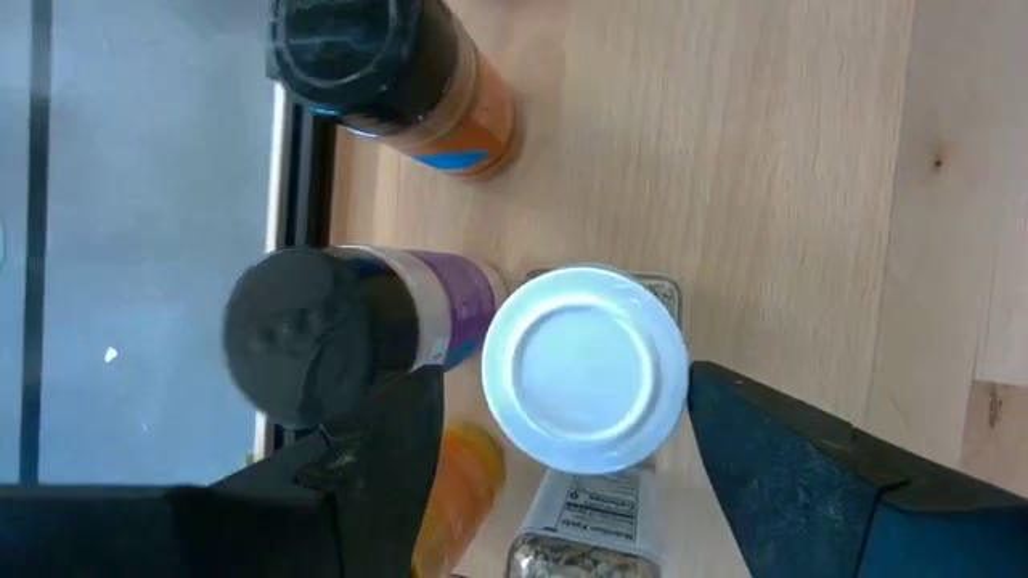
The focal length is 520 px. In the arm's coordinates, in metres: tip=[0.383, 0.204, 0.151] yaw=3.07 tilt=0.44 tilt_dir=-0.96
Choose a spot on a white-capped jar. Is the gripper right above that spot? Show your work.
White-capped jar: pixel (587, 370)
Spot straight below the gripper: (565, 383)
Offset right in the image: about 0.005 m
Offset up in the image: about 0.003 m
Image right, in the arm's axes = (cos(yaw), sin(yaw)) = (cos(3.07), sin(3.07)) = (-0.997, 0.072)
Image up, in the arm's axes = (-sin(yaw), cos(yaw)) = (-0.072, -0.997)
Move = offset right * image right + offset up * image up = 0.005 * (-0.997, 0.072) + 0.003 * (-0.072, -0.997) = (-0.005, -0.003) m
New position = tip + move = (0.383, 0.204) + (-0.005, -0.003) = (0.378, 0.201) m
Distance to move = sqrt((-0.005)^2 + (-0.003)^2) = 0.006 m
Lined up (within 0.02 m)? 0.006 < 0.02, so yes
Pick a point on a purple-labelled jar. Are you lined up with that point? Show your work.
Purple-labelled jar: pixel (436, 305)
Spot straight below the gripper: (565, 383)
Offset right in the image: about -0.043 m
Offset up in the image: about 0.015 m
Image right, in the arm's axes = (cos(yaw), sin(yaw)) = (cos(3.07), sin(3.07)) = (-0.997, 0.072)
Image up, in the arm's axes = (-sin(yaw), cos(yaw)) = (-0.072, -0.997)
Move = offset right * image right + offset up * image up = -0.043 * (-0.997, 0.072) + 0.015 * (-0.072, -0.997) = (0.042, -0.018) m
New position = tip + move = (0.383, 0.204) + (0.042, -0.018) = (0.425, 0.186) m
Distance to move = sqrt(0.042^2 + (-0.018)^2) = 0.046 m
Lined up (within 0.02 m)? 0.046 >= 0.02, so no
